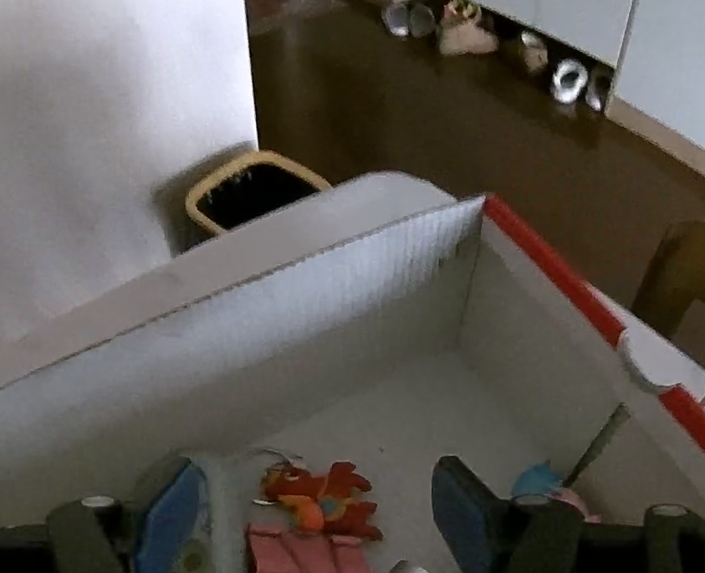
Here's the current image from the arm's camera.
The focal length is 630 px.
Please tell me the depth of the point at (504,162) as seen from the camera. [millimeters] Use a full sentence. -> The distance from the camera to the point at (504,162) is 1663 mm.
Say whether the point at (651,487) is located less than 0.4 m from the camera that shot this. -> Yes.
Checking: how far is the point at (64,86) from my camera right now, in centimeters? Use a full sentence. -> Measured from the camera, the point at (64,86) is 87.6 cm away.
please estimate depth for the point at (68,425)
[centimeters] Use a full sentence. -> The point at (68,425) appears at a camera distance of 21.4 cm.
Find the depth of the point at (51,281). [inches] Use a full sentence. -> From the viewpoint of this photo, the point at (51,281) is 42.5 in away.
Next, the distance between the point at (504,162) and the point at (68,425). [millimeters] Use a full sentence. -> A string stretched from the point at (504,162) to the point at (68,425) would measure 1591 mm.
